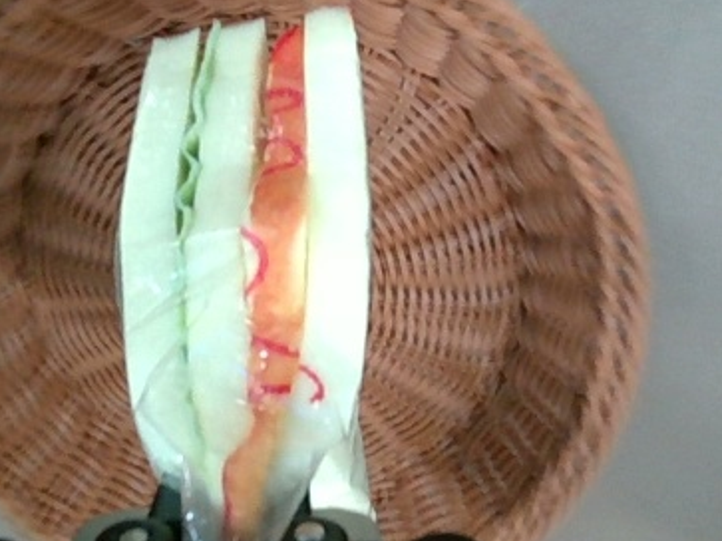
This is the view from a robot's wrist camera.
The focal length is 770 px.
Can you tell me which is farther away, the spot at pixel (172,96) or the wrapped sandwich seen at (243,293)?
The spot at pixel (172,96).
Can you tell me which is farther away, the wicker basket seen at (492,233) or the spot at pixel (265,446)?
The wicker basket seen at (492,233).
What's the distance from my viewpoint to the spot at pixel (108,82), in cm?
30.8 centimeters.
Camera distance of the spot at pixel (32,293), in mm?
343 millimeters.
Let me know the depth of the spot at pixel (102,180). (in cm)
32.3 centimeters.
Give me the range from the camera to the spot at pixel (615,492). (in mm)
372 millimeters.
